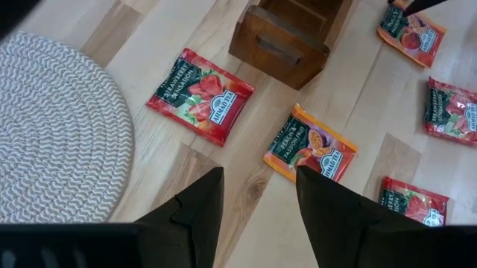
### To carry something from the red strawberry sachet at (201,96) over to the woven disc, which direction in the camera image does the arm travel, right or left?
Left.

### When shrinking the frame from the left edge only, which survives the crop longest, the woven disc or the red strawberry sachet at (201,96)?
The red strawberry sachet.

